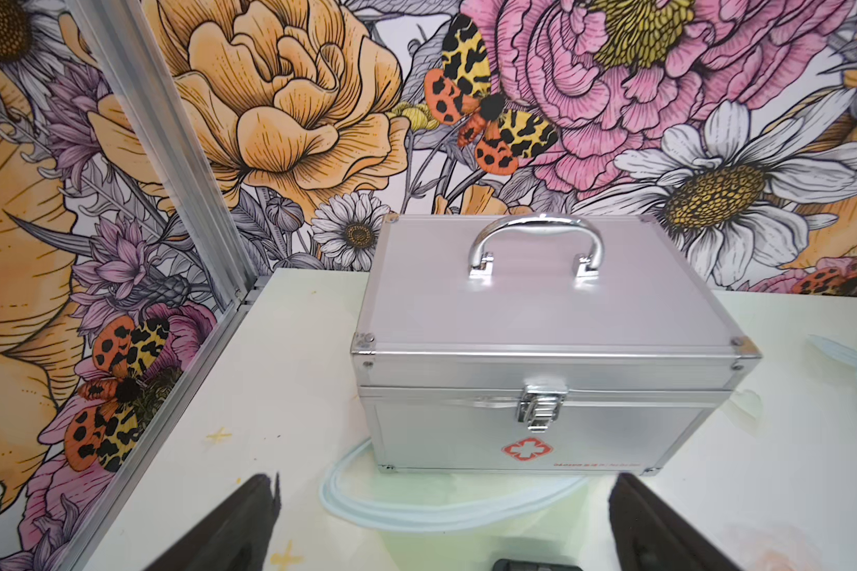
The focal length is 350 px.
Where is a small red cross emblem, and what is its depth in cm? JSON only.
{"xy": [524, 451], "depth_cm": 29.0}
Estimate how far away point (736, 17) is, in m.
0.32
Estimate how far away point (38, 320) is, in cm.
28.5
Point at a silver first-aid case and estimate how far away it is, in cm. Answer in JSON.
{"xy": [548, 349], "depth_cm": 21.5}
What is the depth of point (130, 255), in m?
0.36
